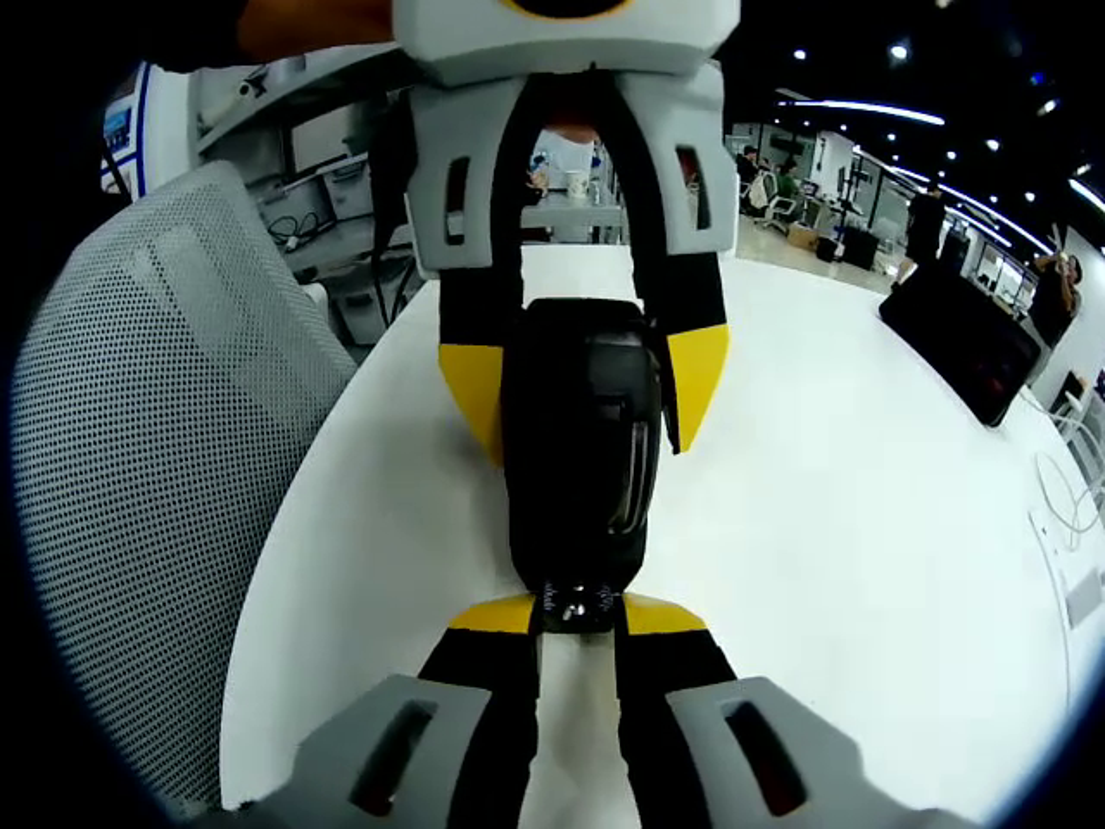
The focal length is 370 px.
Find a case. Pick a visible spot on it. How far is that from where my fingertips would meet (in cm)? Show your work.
Where the fingertips would meet: pixel (577, 591), depth ≈ 12.5 cm
Case: pixel (586, 434), depth ≈ 9.5 cm
Ahead = object depth - fingertip depth = 9.5 - 12.5 = -3.0 cm
Right of the fingertips ≈ 0.1 cm
Down from the fingertips ≈ -5.9 cm
Straight-line distance = √(ahead² + right² + down²) = √((-3.0)² + 0.1² + (-5.9)²) = 6.6 cm
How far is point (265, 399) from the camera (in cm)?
17.0
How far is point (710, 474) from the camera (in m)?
0.169
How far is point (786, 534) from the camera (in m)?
0.142
